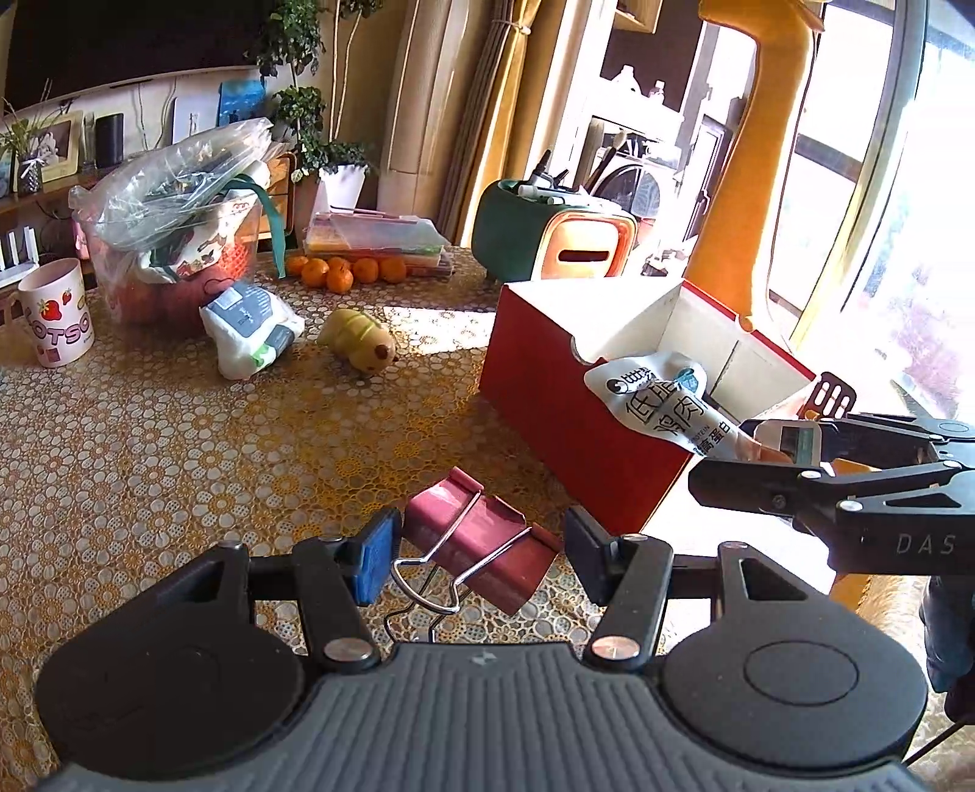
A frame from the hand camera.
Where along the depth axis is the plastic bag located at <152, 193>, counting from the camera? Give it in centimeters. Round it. 32 cm
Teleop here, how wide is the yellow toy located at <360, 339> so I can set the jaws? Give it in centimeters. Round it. 5 cm
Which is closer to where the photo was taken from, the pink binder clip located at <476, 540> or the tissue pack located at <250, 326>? the pink binder clip
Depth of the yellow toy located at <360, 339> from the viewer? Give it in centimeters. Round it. 39 cm
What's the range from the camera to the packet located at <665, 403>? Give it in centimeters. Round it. 17 cm
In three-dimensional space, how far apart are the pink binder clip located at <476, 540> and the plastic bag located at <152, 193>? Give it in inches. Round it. 18 in
